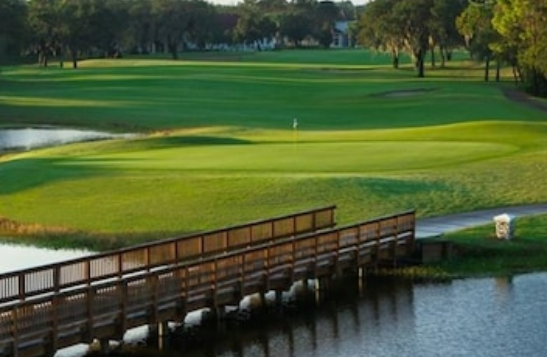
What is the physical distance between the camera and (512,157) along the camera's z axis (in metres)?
59.1

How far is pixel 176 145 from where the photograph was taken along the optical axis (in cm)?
7529

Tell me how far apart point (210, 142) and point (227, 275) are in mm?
42960

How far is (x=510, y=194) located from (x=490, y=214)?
142 inches

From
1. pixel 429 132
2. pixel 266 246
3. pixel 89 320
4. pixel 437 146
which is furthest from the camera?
pixel 429 132

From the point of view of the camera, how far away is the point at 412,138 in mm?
77368

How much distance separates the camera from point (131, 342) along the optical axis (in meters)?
32.4

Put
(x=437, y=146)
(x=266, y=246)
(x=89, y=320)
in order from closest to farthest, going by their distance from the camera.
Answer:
(x=89, y=320), (x=266, y=246), (x=437, y=146)

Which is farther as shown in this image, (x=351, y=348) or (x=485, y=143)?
(x=485, y=143)

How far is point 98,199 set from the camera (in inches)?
2078

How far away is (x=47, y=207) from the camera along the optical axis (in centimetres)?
5217

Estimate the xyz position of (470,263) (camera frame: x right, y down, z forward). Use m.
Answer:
(6.29, 2.71, 40.79)

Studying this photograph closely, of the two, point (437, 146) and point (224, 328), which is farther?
point (437, 146)

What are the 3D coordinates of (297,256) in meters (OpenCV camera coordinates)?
(0.71, 2.32, 37.38)

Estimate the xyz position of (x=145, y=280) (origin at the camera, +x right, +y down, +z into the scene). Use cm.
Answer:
(-328, 261, 3218)

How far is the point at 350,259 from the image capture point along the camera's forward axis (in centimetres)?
3925

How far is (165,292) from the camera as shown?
32524 millimetres

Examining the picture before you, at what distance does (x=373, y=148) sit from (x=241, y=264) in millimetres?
31779

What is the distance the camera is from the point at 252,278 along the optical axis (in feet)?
117

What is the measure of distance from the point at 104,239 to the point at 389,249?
10896 millimetres

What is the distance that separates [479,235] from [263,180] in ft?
39.2

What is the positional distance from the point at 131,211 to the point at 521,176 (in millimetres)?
16683

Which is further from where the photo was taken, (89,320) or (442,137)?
(442,137)
